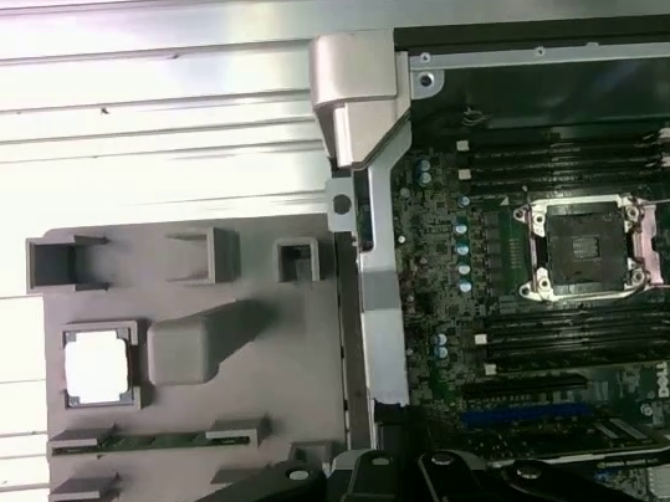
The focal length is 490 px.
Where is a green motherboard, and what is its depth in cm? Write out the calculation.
Position in the image: (635, 360)
Endpoints: (582, 126), (582, 460)
Size in the image = 460 - 126 = 334 px
Actual size ~ 22.9 cm
Depth = focal length * actual size / size in the image = 490 * 22.9 / 334 = 33.6 cm
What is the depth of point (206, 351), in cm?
22.9
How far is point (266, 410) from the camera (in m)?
0.363
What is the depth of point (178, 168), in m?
0.374
